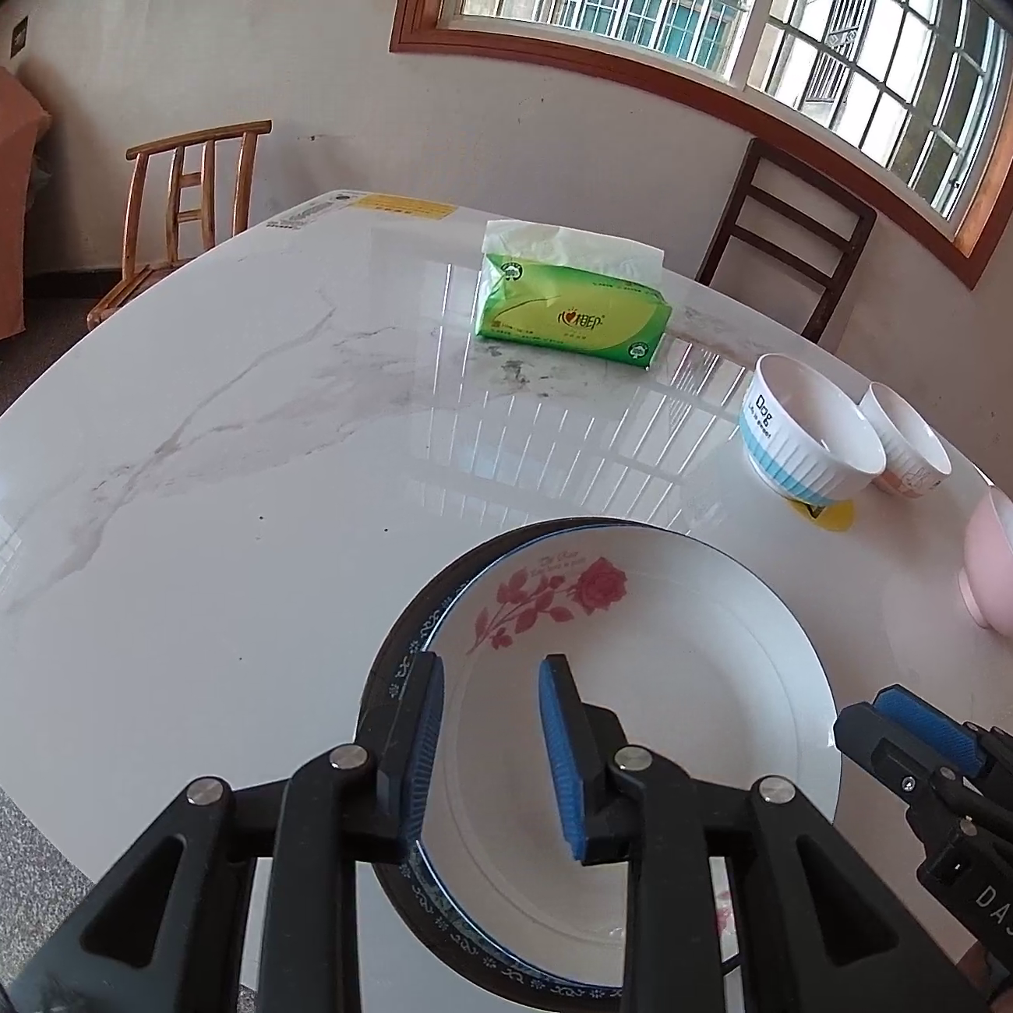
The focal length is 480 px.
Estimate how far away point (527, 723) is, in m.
0.16
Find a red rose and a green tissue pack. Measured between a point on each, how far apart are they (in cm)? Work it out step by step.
Red rose: pixel (603, 585), depth ≈ 19.0 cm
Green tissue pack: pixel (573, 290), depth ≈ 29.1 cm
Gap across the image ≈ 18.9 cm
Depth gap = 29.1 - 19.0 = 10.1 cm
Straight-line distance = sqrt(gap across the image^2 + depth gap^2) = sqrt(18.9^2 + 10.1^2) = 21.4 cm
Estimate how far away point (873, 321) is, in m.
0.84
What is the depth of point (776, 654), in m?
0.17
